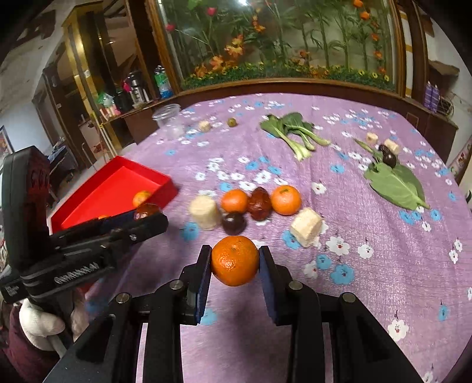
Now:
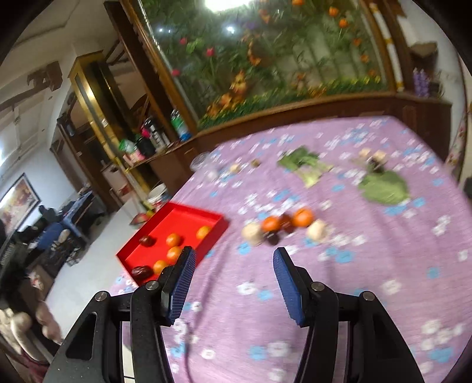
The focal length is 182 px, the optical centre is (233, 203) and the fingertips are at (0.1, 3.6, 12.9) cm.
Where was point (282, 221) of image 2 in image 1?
[252, 199]
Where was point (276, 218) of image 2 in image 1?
[243, 194]
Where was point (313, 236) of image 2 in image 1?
[298, 232]
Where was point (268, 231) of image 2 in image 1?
[229, 211]
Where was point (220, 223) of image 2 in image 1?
[165, 188]
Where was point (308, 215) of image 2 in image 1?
[292, 198]
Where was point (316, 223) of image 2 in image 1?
[304, 213]
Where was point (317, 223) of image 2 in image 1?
[306, 213]
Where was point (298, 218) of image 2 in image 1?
[277, 199]
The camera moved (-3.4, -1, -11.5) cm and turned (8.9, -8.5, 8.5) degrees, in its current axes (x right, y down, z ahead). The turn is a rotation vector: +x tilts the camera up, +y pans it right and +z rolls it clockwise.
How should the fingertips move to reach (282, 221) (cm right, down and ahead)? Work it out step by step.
Match in image 1: (252, 199)
Lens distortion: small
With the camera's turn undone = (252, 199) rotated by (-8.9, 8.5, -8.5) degrees = (281, 223)
Shift in y = 223 - 221 = 2 px, too small to triangulate
Estimated depth ≈ 31.7 cm
Right of the camera ≈ 8.8 cm
Down from the camera ≈ 3.2 cm
From the fingertips = (right, down, depth) - fingertips = (8.8, 3.2, 31.7) - (0.1, 3.6, 12.9) = (8.7, -0.4, 18.8) cm
If I closed now, would that point be between the fingertips? no
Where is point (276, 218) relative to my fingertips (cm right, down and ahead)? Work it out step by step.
Match in image 1: (243, 194)
Lens distortion: small
With the camera's turn undone = (243, 194) rotated by (-8.9, 8.5, -8.5) degrees = (271, 219)
Shift in x = 271 - 276 = -5 px, too small to triangulate
Estimated depth ≈ 32.6 cm
Right of the camera ≈ 7.9 cm
Down from the camera ≈ 2.9 cm
From the fingertips = (right, down, depth) - fingertips = (7.9, 2.9, 32.6) - (0.1, 3.6, 12.9) = (7.8, -0.7, 19.7) cm
If I closed now, would that point be between the fingertips? no
